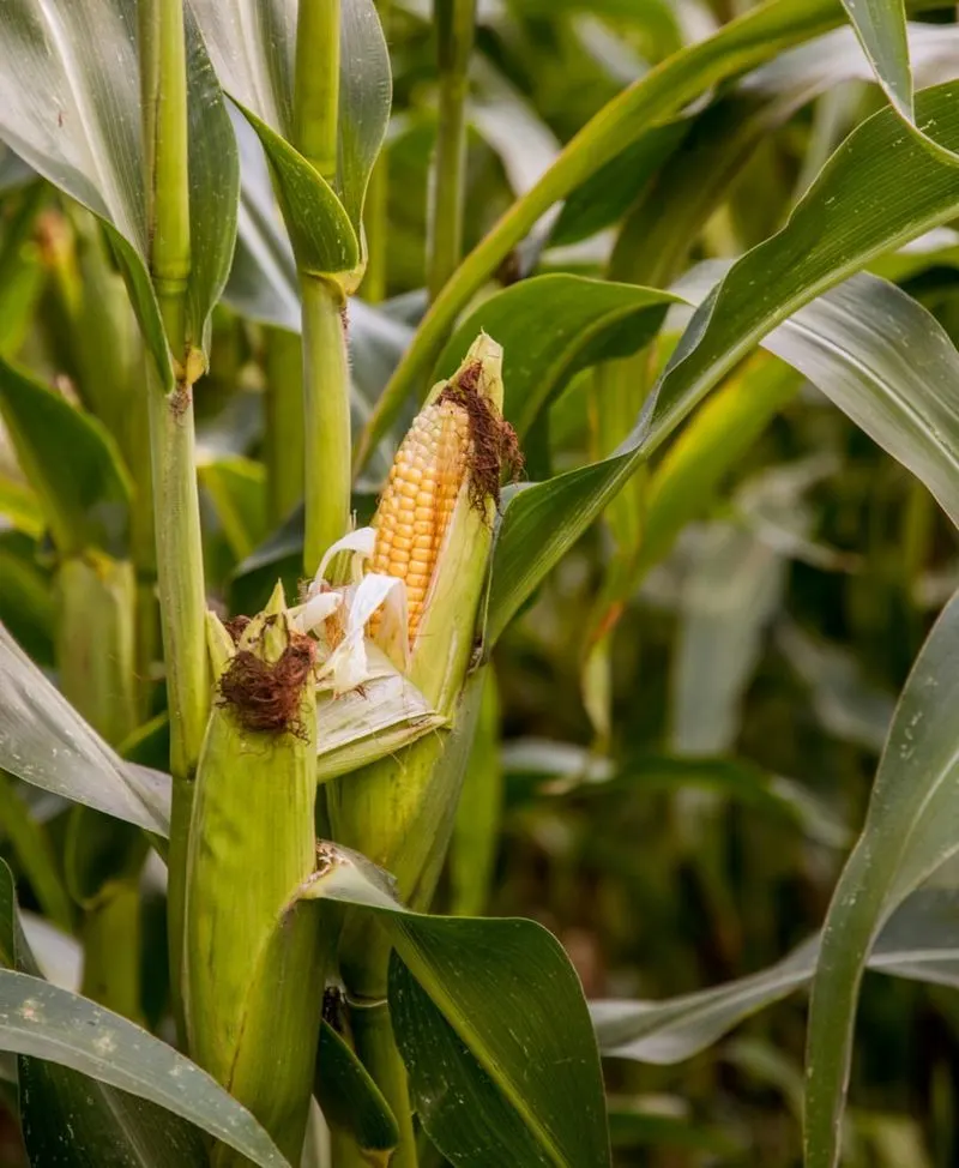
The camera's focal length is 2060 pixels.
**How much distance lies between the corn husk located at column 434, row 763 and the thick green stalk located at column 324, row 417, point to point? A rough figure will do.**
Somewhere around 15 cm.

**How long do you think the corn husk located at column 434, row 763 is? A rough figure will do.**
That's around 27 cm.

**The thick green stalk located at column 324, row 417 — depth? A rough figure will do.**
Approximately 86 cm.

**Please work out how wide the corn husk located at column 434, row 763 is. A rough figure will do.**
6 cm

